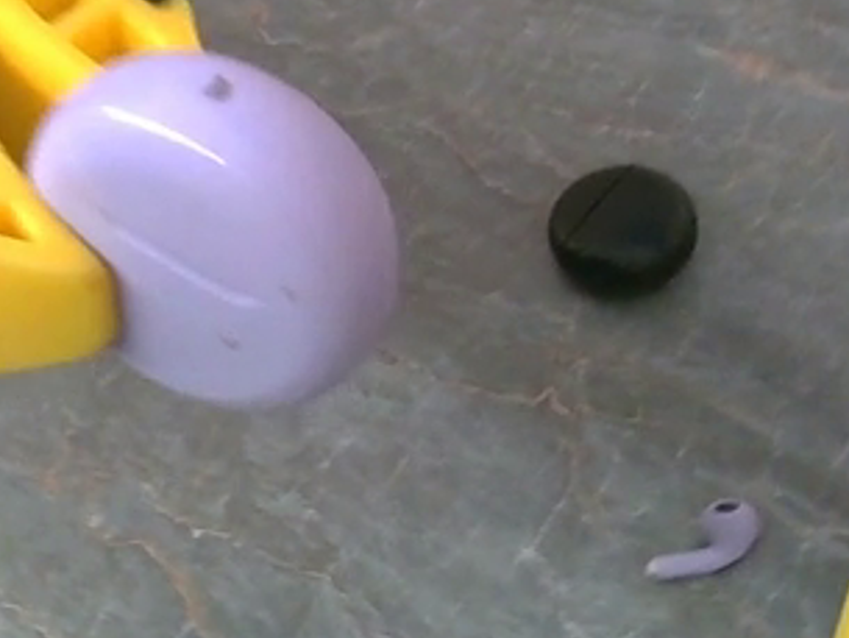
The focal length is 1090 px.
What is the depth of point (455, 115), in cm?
45.0
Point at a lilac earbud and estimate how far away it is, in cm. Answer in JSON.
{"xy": [727, 522], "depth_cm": 29.2}
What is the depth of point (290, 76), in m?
0.501
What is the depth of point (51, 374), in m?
0.423
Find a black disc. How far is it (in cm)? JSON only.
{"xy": [624, 229], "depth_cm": 36.0}
